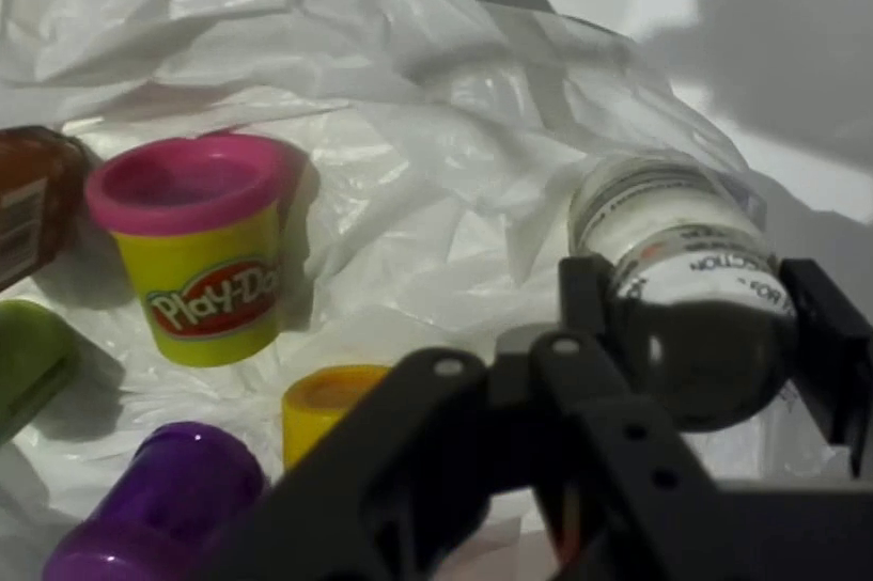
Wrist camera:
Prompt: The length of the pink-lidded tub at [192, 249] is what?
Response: 6.4 cm

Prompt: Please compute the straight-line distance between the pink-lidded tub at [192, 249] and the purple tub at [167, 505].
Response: 9.9 cm

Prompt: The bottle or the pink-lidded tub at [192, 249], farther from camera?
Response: the pink-lidded tub

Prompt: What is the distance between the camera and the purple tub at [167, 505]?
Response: 25.0 cm

